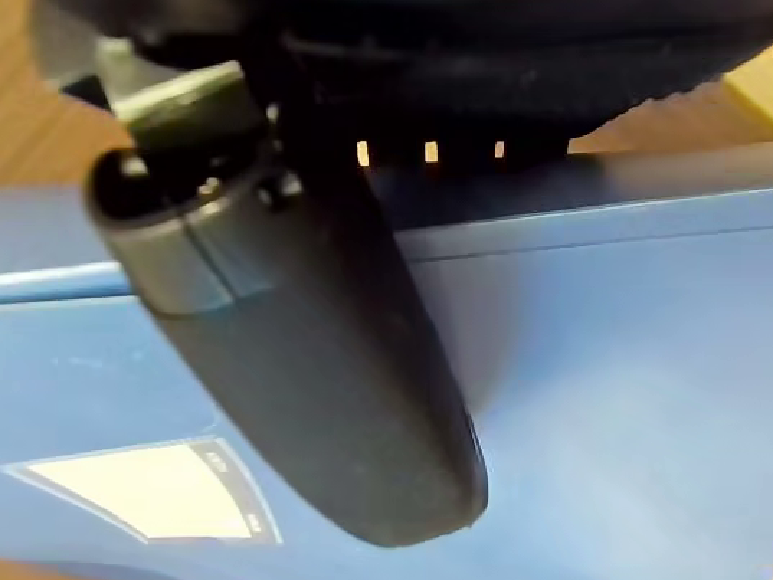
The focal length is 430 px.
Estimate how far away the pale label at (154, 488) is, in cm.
12.8
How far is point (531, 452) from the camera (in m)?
0.112
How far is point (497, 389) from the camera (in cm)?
9.9
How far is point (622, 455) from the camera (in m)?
0.113
